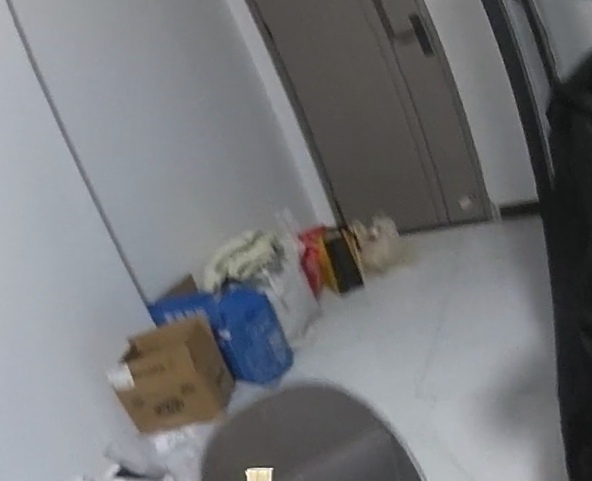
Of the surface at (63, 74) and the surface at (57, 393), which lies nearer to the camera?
surface at (57, 393)

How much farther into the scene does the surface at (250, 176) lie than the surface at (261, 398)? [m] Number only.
1.89

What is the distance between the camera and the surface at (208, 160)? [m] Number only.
1.88

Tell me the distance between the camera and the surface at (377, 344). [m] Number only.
1.48

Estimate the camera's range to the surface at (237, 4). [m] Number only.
2.34

